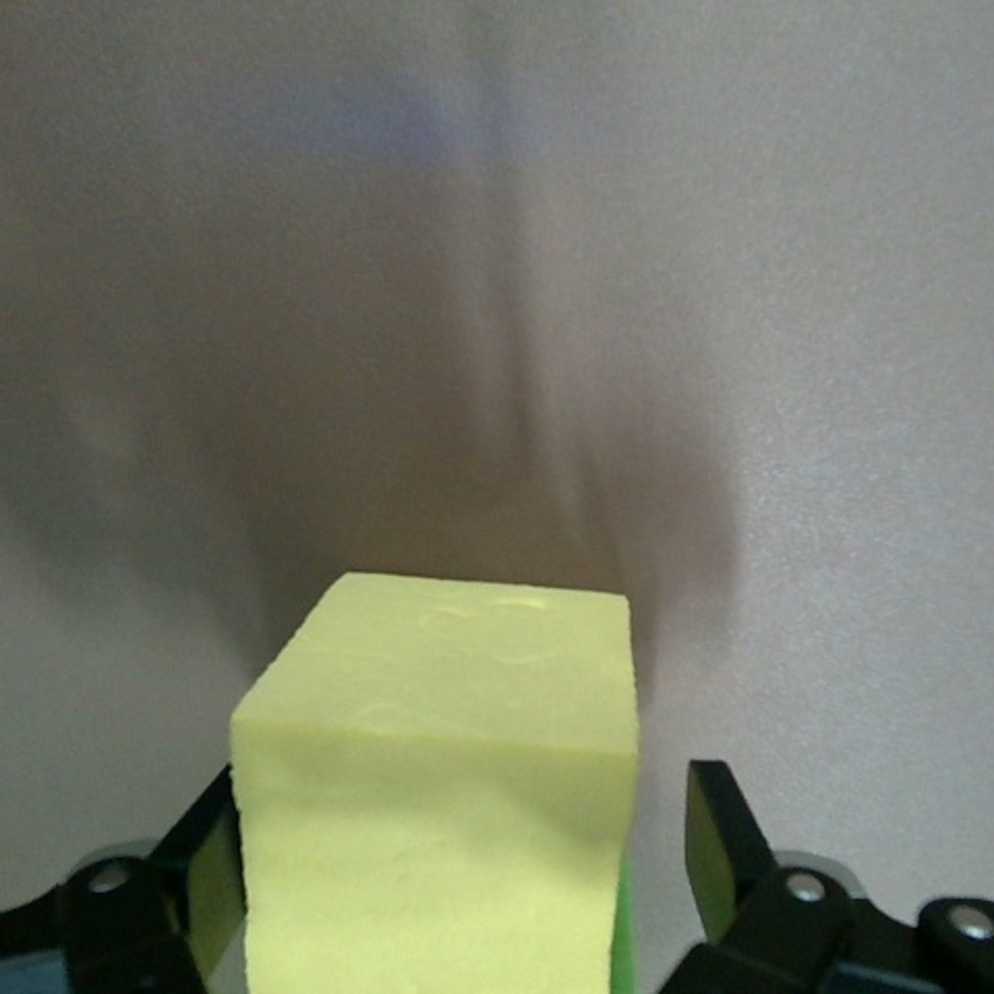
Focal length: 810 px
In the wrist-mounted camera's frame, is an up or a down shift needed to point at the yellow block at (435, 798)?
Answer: Up.
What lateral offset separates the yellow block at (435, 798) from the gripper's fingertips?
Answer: Left: 0.4 cm.
